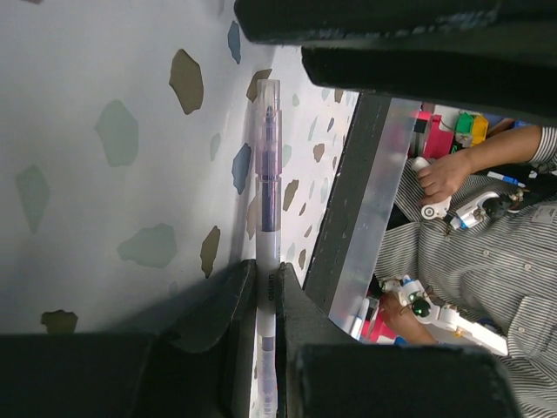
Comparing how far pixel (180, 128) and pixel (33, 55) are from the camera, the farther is pixel (180, 128).
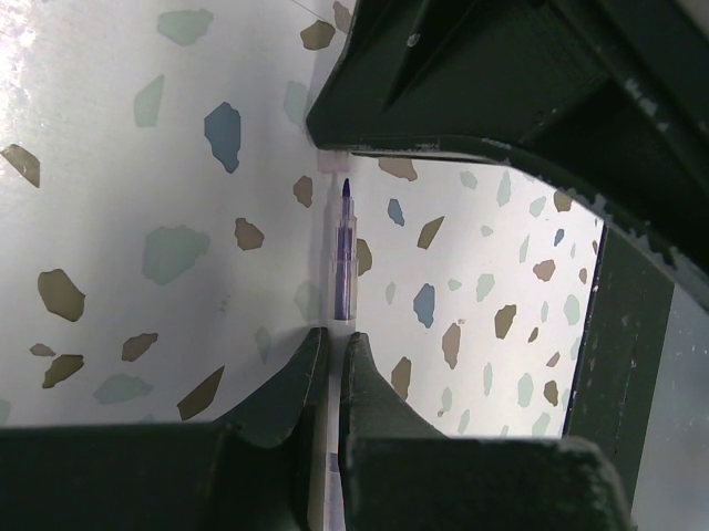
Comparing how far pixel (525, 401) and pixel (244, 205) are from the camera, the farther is pixel (525, 401).
